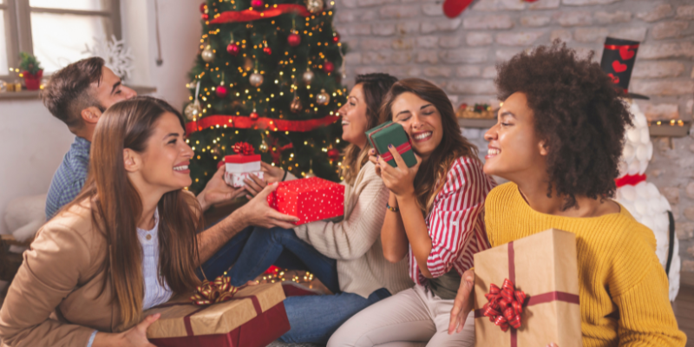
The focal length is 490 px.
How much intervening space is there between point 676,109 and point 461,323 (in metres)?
2.45

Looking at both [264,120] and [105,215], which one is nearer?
[105,215]

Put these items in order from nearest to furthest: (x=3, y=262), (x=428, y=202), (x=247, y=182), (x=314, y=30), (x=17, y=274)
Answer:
(x=17, y=274), (x=428, y=202), (x=247, y=182), (x=3, y=262), (x=314, y=30)

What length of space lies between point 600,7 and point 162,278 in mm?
3045

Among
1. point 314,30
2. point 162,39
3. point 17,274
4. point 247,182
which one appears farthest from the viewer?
point 162,39

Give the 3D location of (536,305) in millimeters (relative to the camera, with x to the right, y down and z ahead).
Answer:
(402, 281, 1042)

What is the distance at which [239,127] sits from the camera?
330 centimetres

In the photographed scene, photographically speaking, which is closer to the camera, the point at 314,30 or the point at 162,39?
the point at 314,30

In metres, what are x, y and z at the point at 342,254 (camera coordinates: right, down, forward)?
(-0.02, 0.31, 1.88)

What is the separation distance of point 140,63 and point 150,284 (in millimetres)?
2889

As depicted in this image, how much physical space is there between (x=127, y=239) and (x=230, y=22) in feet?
7.31

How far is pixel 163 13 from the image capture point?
3846mm

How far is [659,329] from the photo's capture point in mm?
1074

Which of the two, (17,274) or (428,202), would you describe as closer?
(17,274)

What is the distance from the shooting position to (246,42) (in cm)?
322

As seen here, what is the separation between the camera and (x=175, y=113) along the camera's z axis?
1.49 meters

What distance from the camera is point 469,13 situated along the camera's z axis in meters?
3.59

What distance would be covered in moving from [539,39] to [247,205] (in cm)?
248

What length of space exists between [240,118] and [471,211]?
2.12 metres

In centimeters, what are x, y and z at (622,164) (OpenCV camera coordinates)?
(118, -4, 211)

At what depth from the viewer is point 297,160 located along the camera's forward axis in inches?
133

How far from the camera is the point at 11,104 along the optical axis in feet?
9.59

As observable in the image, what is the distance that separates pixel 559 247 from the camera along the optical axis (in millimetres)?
997
